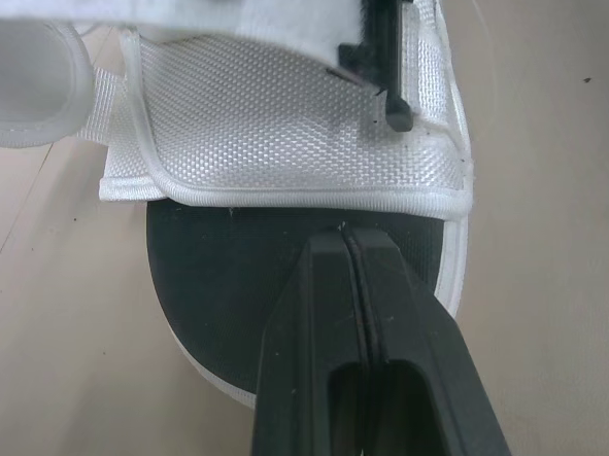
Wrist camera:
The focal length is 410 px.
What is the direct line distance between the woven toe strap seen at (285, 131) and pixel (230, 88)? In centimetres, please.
2.2 cm

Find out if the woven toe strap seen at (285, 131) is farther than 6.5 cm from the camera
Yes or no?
yes

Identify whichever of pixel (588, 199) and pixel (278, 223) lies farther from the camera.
pixel (588, 199)

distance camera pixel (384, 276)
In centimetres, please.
6.9 cm

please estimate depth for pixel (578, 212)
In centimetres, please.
13.0 cm

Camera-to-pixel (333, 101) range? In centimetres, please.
9.7 cm

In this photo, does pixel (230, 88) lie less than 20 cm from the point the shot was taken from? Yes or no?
yes

